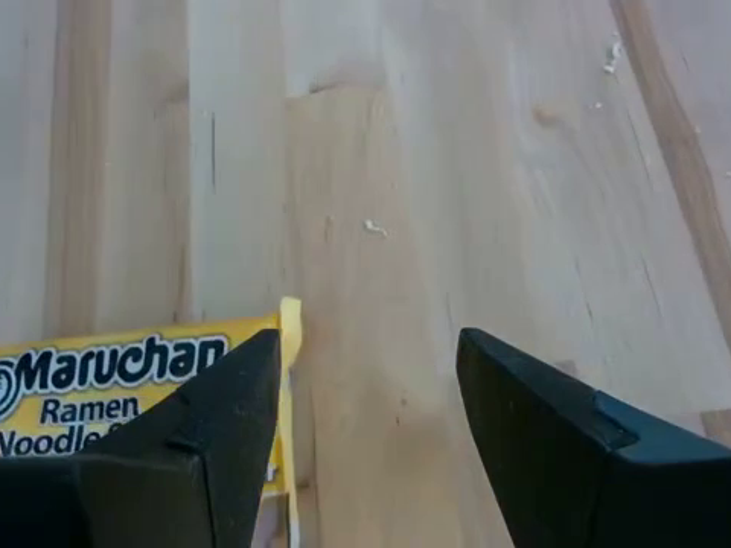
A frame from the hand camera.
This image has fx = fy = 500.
Prompt: Guess how far the point at x=311, y=349 is from the lens. I need it in metres.
Response: 0.181

Prompt: From the camera's point of view, which is nearer: the point at x=210, y=420 or the point at x=603, y=177?
Response: point at x=210, y=420

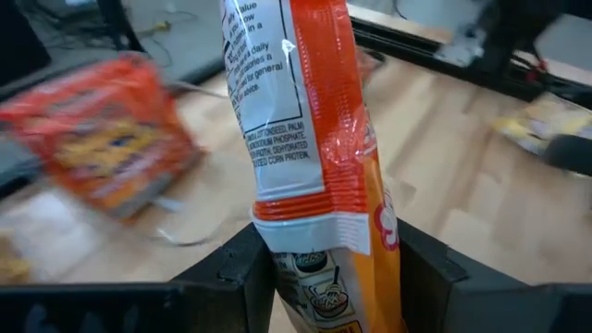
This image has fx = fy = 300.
Prompt: Guess how far the point at x=479, y=32 is from the lens. I need it in metres.
Response: 0.483

Prompt: From the camera's point of view, which is nearer: the point at x=243, y=15 or the point at x=132, y=259?
Response: point at x=243, y=15

